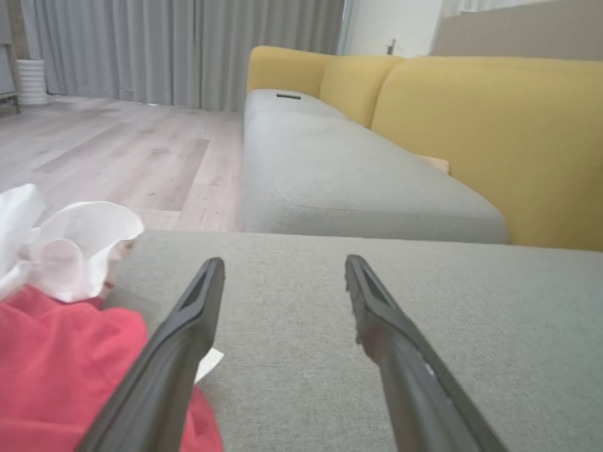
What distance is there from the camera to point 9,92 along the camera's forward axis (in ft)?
6.824

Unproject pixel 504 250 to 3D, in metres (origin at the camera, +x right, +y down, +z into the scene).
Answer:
(0.292, 0.035, 0.455)

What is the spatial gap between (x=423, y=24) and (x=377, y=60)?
0.391 meters

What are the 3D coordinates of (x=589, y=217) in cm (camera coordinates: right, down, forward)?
(59.1, -1.7, 64.3)

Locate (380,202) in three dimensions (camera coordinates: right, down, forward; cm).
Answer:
(15.9, -4.7, 63.8)

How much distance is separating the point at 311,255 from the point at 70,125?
253.2 centimetres

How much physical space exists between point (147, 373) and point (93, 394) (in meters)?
0.149

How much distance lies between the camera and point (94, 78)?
3.122 meters

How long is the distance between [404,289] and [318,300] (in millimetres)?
95

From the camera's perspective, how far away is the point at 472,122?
36.27 inches

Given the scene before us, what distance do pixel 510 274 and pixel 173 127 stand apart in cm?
257.9

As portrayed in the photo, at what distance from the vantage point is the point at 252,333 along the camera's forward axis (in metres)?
0.231

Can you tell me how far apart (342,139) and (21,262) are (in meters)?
0.896

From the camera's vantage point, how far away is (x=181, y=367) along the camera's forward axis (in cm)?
6.4

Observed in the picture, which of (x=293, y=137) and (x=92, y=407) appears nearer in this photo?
(x=92, y=407)

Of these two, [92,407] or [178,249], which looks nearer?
[92,407]

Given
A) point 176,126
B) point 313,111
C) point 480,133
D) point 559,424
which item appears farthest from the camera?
point 176,126

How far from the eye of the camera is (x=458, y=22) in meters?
1.506

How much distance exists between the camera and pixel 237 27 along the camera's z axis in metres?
3.162

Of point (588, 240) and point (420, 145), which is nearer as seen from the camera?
point (588, 240)

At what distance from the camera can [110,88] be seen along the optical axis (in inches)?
125.57

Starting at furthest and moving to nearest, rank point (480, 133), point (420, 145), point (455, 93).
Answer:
point (420, 145) → point (455, 93) → point (480, 133)

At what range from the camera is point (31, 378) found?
0.492 feet
